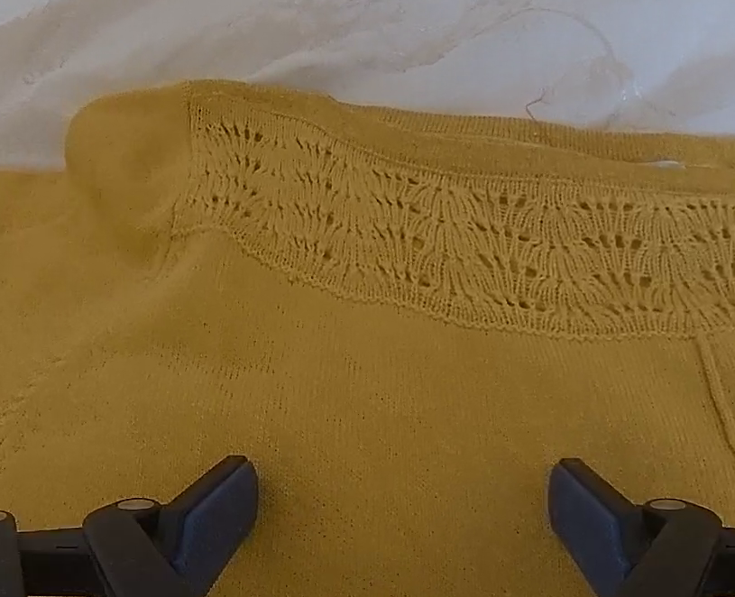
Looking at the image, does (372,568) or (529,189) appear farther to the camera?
(529,189)

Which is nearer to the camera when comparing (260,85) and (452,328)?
(452,328)

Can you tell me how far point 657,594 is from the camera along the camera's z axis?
0.072m

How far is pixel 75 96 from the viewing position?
272 millimetres

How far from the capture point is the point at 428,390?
0.559 feet

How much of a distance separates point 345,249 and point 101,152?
0.343ft

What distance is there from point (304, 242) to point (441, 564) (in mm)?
105

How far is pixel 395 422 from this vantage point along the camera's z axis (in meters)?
0.166

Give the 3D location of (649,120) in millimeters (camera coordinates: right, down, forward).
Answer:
(105, -68, 231)

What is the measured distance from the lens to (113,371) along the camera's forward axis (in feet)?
0.600

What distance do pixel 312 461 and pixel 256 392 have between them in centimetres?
2.5

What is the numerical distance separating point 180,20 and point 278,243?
0.533ft

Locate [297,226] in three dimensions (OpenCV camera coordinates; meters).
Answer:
(-0.022, -0.022, 0.208)

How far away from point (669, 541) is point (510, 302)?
10.4 cm

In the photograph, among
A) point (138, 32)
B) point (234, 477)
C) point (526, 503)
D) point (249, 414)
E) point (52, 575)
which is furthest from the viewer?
point (138, 32)

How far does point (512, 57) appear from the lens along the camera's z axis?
257 millimetres

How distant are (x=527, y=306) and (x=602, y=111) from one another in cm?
10.0

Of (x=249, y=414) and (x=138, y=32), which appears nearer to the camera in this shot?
(x=249, y=414)

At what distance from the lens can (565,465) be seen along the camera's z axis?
13.1 centimetres

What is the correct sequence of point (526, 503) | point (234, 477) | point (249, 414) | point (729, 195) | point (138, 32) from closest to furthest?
1. point (234, 477)
2. point (526, 503)
3. point (249, 414)
4. point (729, 195)
5. point (138, 32)

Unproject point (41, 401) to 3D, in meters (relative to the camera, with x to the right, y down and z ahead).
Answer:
(-0.095, 0.029, 0.178)

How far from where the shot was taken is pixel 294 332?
0.185 m

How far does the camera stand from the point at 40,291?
20.6 centimetres
